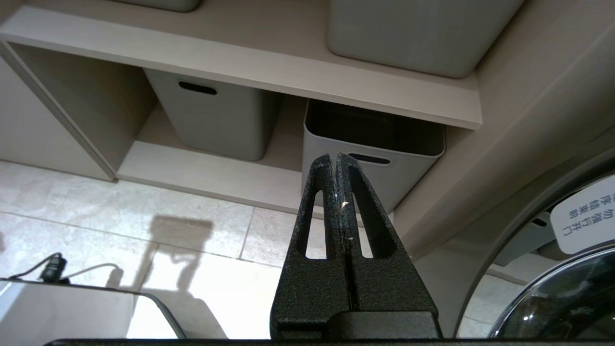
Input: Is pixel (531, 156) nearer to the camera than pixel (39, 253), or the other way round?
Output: pixel (531, 156)
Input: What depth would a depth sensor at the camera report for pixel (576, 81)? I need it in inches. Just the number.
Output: 12.2
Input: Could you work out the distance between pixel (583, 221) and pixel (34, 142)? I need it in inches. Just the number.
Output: 37.4
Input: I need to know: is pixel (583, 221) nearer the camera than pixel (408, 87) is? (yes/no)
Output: Yes.
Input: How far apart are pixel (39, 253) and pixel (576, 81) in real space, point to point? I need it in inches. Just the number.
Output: 40.1
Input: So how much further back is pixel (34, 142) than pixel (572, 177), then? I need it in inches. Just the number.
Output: 16.4
